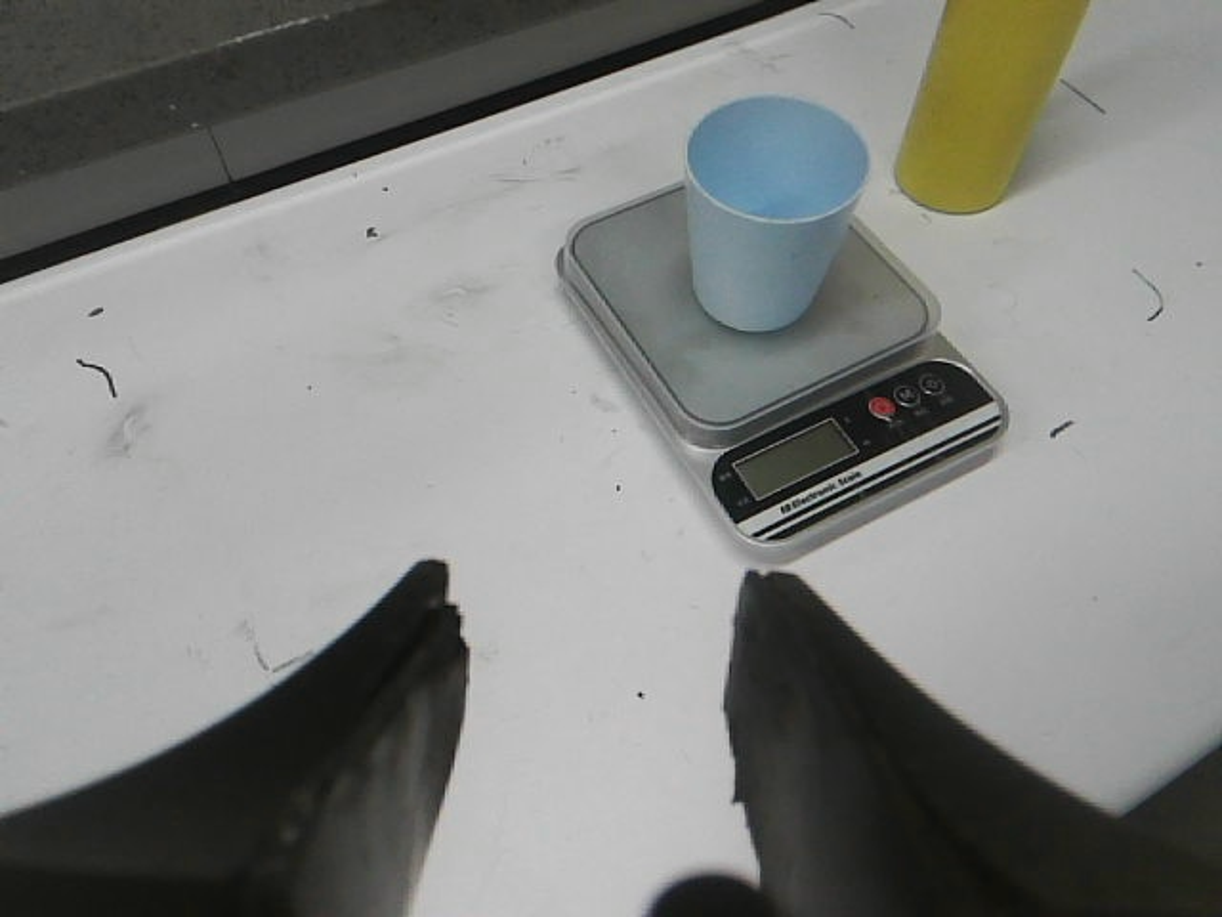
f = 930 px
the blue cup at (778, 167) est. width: 6.5 centimetres
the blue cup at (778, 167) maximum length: 10.1 centimetres
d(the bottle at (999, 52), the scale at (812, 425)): 20.2 centimetres
